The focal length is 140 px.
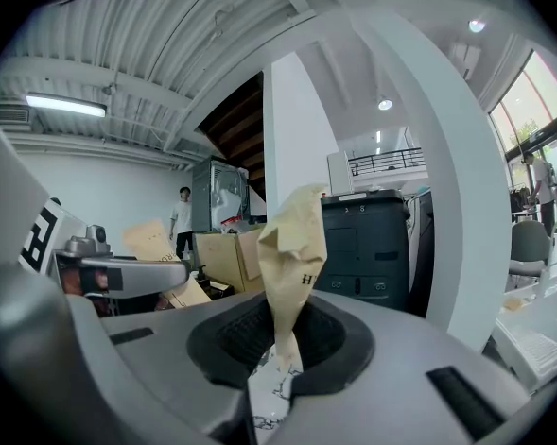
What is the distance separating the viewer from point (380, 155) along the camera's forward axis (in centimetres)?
423.8

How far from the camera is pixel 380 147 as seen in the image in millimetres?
4270

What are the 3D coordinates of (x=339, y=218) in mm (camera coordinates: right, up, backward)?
(317, 18, -709)

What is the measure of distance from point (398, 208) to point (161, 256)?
2.789 ft

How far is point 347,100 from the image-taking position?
11.321 feet

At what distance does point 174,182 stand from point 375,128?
251.31 inches

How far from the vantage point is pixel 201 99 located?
1.204m

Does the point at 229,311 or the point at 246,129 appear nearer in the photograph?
the point at 229,311

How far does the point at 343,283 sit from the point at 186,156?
10.170 feet

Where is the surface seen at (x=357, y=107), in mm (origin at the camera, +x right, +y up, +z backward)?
(2723, 3995, -3662)

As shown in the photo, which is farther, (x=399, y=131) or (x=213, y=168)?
(x=399, y=131)

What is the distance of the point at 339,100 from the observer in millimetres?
3489

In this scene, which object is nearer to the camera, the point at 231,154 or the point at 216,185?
the point at 216,185

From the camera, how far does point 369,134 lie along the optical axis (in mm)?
4276

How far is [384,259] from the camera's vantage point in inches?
23.07

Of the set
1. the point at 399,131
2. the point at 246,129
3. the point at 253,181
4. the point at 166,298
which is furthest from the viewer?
the point at 399,131

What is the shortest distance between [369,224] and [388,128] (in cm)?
584.0

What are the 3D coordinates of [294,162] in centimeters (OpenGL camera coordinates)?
(12.1, 45.8, -103.7)

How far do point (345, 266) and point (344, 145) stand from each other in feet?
19.263

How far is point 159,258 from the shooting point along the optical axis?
5.01 inches

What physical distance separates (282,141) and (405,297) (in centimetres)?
121.4

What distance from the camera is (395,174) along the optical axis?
3.898m

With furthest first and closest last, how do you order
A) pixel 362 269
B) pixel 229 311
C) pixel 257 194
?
pixel 257 194 > pixel 362 269 > pixel 229 311
